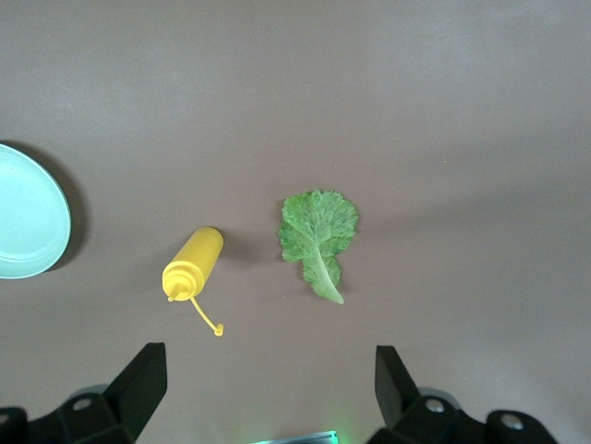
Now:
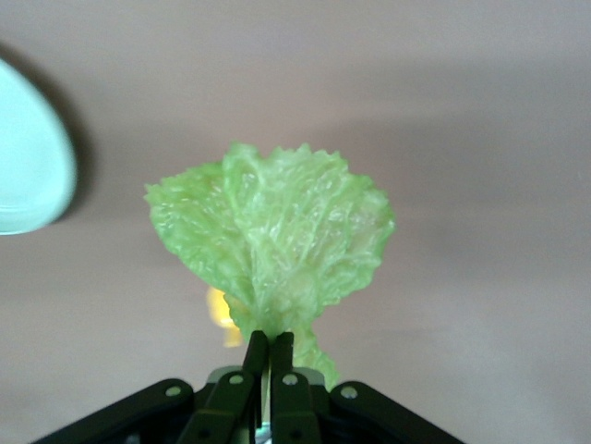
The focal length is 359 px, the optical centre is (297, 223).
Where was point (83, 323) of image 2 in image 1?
[91, 355]
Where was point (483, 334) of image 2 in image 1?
[427, 316]
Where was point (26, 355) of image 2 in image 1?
[46, 395]
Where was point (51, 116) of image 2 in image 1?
[59, 185]
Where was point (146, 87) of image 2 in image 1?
[119, 156]
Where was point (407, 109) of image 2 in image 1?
[297, 139]
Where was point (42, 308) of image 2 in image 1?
[58, 345]
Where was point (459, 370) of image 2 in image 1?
[421, 358]
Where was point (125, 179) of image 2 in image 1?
[112, 224]
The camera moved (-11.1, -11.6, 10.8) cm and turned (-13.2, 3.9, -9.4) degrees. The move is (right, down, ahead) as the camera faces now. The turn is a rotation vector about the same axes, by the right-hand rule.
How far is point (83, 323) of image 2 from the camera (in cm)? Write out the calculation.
In image 1: (91, 355)
Lens distortion: small
Corrected for the turn = (91, 355) rotated by (13.2, -3.9, 9.4) degrees = (55, 234)
Disparity in y = 234 − 323 = -89 px
Pixels from centre = 234 − 223 = 11 px
Depth = (focal length × move down − pixels from centre × move ahead) / disparity = (359 × (-11.6) − 11 × 10.8) / (-89) = (-4164.4 − 118.8) / (-89) = -4283.2 / (-89) = 48.1 cm
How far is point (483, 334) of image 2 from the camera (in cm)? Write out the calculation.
In image 1: (427, 316)
Lens distortion: small
Corrected for the turn = (427, 316) rotated by (13.2, -3.9, 9.4) degrees = (386, 247)
Disparity in x = 386 − 483 = -97 px
Pixels from centre = 386 − 297 = 89 px
Depth = (focal length × move right − pixels from centre × move ahead) / disparity = (359 × (-11.1) − 89 × 10.8) / (-97) = (-3984.9 − 961.2) / (-97) = -4946.1 / (-97) = 51.0 cm
